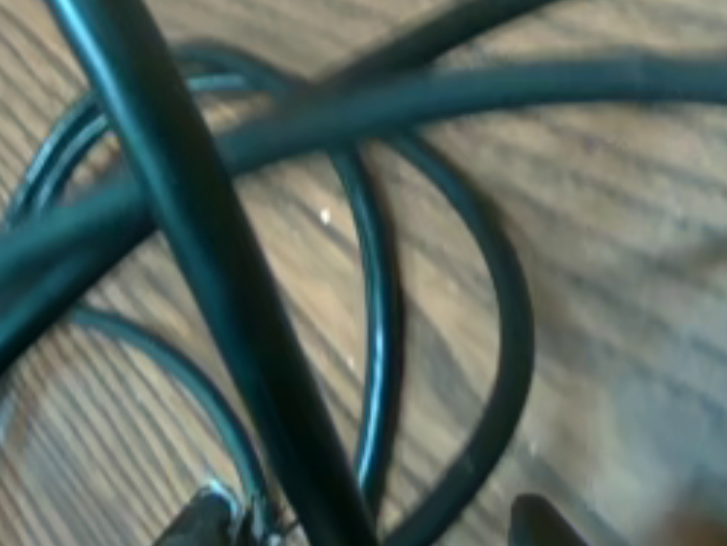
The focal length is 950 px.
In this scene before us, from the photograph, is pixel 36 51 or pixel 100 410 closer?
pixel 100 410

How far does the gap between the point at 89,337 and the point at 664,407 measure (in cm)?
11.8

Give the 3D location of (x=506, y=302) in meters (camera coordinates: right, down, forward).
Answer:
(0.021, 0.004, 0.141)

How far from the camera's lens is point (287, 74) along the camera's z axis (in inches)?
7.10

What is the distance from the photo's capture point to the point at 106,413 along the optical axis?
18.8 centimetres

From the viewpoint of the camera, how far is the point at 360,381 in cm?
15.6

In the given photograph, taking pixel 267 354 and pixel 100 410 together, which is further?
pixel 100 410

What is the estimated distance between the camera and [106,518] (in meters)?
0.182

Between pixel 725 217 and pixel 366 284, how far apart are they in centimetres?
5.8

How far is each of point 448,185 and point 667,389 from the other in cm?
4.6

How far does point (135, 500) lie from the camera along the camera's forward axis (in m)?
0.179

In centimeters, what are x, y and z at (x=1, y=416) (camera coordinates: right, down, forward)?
(-7.6, 3.0, 20.6)

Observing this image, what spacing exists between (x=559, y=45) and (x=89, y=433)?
116 mm

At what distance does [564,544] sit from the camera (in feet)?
0.268

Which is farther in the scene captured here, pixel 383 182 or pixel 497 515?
pixel 383 182

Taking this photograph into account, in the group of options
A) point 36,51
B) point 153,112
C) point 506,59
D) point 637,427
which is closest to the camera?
point 153,112

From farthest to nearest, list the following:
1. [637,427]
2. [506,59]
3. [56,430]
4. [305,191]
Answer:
[56,430]
[305,191]
[506,59]
[637,427]

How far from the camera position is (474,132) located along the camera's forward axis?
154 mm

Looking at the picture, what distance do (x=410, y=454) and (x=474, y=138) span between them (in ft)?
0.167

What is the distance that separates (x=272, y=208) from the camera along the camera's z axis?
0.175 meters

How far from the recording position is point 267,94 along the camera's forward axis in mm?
181

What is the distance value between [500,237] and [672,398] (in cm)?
3.5

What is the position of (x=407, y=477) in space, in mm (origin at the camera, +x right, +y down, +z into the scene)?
(7, 31, 148)
